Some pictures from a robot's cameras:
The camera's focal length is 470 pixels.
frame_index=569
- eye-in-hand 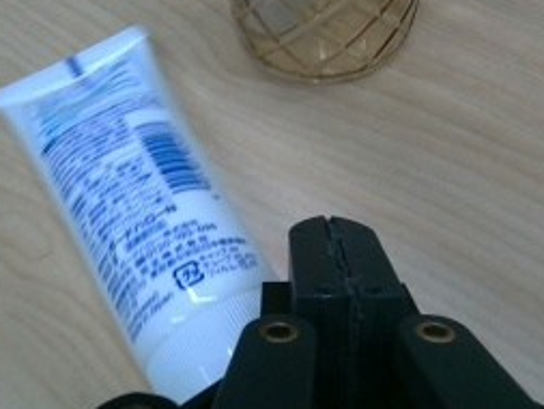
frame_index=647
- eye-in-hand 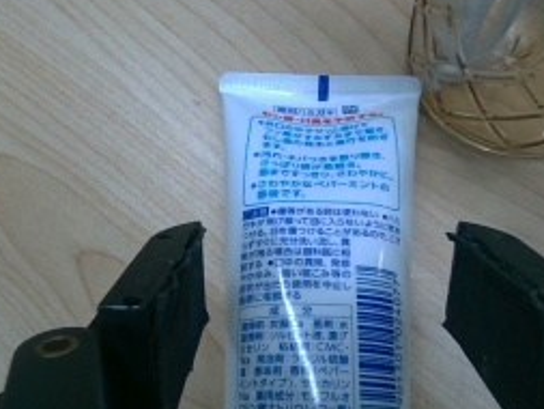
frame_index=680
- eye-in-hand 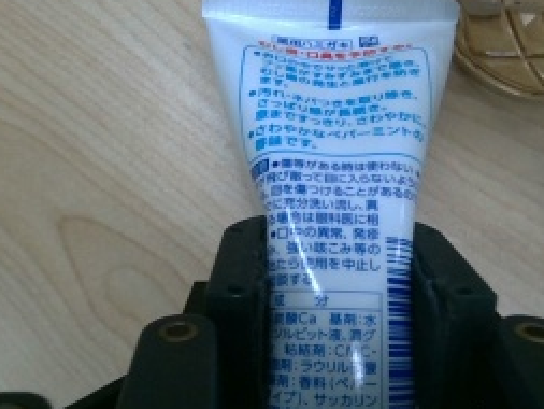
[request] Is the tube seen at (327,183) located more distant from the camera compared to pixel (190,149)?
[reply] No
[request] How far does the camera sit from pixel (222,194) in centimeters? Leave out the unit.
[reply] 12.6
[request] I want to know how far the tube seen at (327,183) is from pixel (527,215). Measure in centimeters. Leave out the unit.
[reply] 6.4
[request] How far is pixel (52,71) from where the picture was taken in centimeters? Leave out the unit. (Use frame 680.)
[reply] 13.8
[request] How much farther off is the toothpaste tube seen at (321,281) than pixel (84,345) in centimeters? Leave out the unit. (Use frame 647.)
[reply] 4.0
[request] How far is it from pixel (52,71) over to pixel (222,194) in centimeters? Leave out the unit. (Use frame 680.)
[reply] 6.3
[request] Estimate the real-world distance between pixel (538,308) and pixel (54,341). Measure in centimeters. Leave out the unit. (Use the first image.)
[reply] 14.3
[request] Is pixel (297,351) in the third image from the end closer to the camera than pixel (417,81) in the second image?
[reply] Yes
